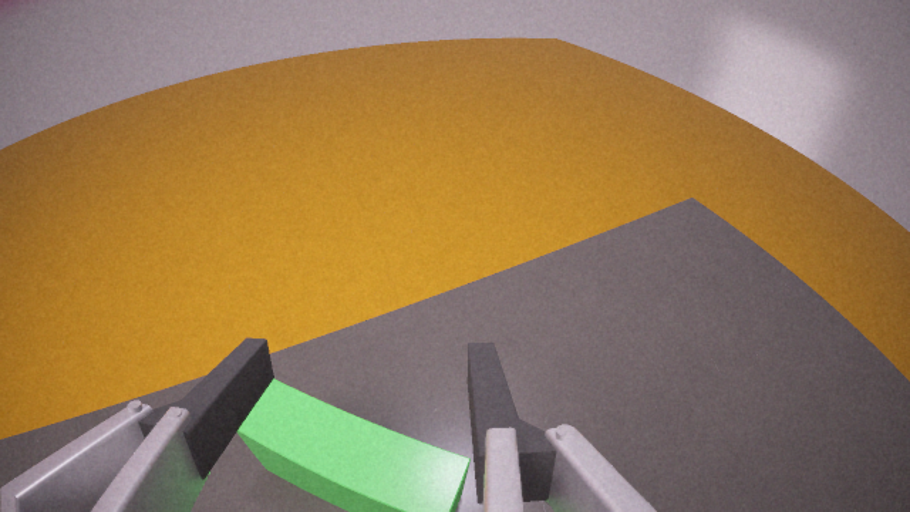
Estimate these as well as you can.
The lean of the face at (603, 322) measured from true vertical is 90 deg.
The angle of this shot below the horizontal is 40 deg.
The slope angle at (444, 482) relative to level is 0 deg.
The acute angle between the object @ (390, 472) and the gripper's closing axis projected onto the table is 20 deg.
